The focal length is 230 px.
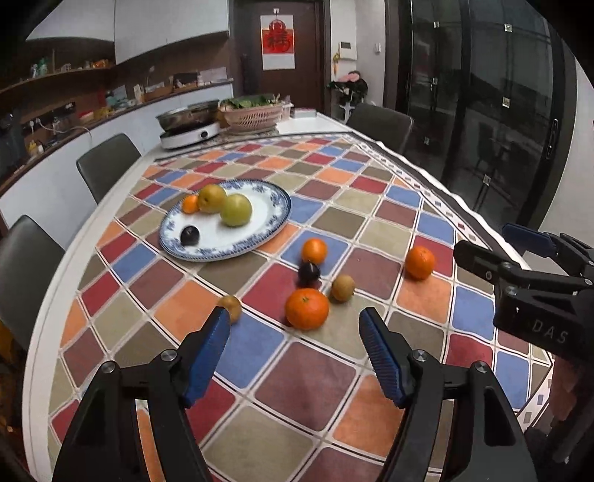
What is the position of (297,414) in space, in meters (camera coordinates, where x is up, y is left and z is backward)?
(-0.134, -0.002, -0.153)

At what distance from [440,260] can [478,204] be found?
125.9 cm

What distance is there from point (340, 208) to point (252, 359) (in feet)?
0.886

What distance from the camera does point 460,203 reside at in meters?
0.385

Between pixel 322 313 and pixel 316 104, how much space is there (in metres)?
2.578

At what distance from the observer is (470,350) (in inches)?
6.87

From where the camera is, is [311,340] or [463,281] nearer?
[311,340]

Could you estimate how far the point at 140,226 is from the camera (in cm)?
35.6

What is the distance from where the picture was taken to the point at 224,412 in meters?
0.153

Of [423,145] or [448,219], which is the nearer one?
[448,219]

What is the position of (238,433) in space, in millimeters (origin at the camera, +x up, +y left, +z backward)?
(-149, 46, -139)

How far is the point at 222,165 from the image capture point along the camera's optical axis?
536 mm

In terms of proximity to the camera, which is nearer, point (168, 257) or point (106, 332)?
point (106, 332)

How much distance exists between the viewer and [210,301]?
23.9 centimetres

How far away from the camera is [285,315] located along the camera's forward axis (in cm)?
22.6

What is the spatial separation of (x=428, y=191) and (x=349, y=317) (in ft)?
1.198

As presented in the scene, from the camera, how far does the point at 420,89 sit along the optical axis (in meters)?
1.243

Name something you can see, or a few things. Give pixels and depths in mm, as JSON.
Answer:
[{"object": "pan", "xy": [189, 116], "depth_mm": 635}, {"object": "lone orange", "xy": [420, 263], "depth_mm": 238}, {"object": "blue-rimmed white plate", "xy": [260, 219], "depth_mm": 344}, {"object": "plum", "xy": [309, 273], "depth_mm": 240}]
